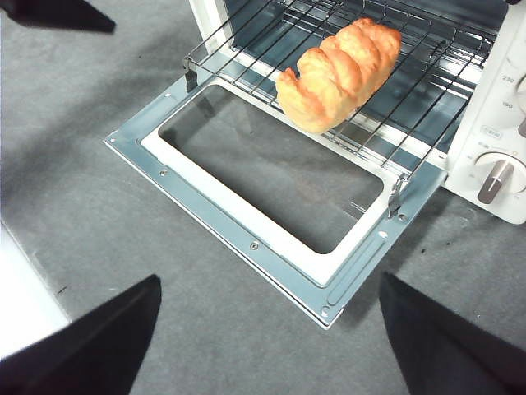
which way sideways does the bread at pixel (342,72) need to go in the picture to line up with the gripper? left
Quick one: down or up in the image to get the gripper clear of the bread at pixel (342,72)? down
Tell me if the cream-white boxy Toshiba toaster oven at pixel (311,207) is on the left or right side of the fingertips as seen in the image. right
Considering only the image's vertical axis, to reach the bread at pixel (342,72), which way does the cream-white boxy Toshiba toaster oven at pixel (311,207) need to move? up
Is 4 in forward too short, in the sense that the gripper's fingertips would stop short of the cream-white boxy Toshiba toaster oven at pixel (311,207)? yes
